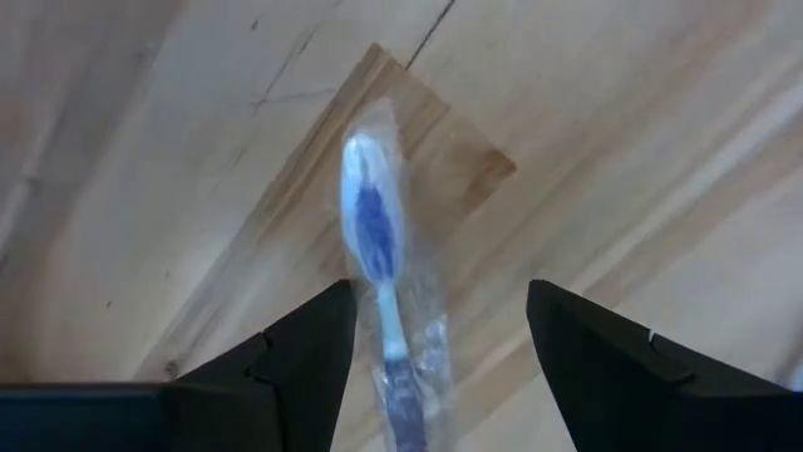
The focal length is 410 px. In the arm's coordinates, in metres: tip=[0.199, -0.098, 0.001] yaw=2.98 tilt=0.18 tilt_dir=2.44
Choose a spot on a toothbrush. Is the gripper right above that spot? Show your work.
Toothbrush: at (372, 212)
Where the gripper would land: (435, 284)
Gap right in the image ≈ -0.017 m
Gap up in the image ≈ 0.025 m
Image right, in the arm's axes = (cos(yaw), sin(yaw)) = (cos(2.98), sin(2.98)) = (-0.987, 0.161)
Image up, in the arm's axes = (-sin(yaw), cos(yaw)) = (-0.161, -0.987)
Move = gap right · image right + gap up · image up = -0.017 · (-0.987, 0.161) + 0.025 · (-0.161, -0.987) = (0.013, -0.027) m
New position = tip + move = (0.199, -0.098) + (0.013, -0.027) = (0.212, -0.125) m
Distance to move = √(0.013² + (-0.027)²) = 0.030 m
Lined up (within 0.02 m)? 0.030 ≥ 0.02, so no
